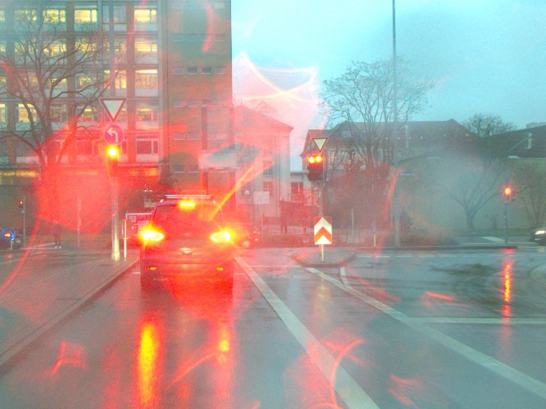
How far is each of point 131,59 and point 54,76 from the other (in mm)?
2253

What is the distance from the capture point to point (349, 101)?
83.0 ft

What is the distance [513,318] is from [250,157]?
1195 cm

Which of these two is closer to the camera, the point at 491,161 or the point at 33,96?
the point at 33,96

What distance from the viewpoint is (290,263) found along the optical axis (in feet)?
73.2

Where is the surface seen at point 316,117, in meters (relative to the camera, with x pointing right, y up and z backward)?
(1.24, 2.39, -22.29)

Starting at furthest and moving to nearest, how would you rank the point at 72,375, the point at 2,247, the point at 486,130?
the point at 486,130 > the point at 2,247 > the point at 72,375

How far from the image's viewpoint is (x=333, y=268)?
73.2 ft

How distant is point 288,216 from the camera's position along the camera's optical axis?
22439mm

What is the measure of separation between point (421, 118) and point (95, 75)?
9415mm

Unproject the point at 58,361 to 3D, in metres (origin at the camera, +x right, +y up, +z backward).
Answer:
(-2.19, -1.52, -7.64)

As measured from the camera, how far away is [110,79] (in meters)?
21.9

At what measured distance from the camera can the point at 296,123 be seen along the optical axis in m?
22.3

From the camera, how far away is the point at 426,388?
21.5 metres

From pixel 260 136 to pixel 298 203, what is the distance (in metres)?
2.17

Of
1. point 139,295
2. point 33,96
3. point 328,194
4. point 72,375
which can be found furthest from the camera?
point 328,194

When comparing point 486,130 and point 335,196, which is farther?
point 486,130

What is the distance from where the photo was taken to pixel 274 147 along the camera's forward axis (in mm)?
25525

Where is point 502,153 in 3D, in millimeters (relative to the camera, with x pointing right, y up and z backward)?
(16518, 3497, -56488)

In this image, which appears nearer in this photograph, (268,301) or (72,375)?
(72,375)

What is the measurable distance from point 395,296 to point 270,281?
359 cm

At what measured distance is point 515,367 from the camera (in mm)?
7890

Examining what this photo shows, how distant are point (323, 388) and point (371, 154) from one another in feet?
26.0
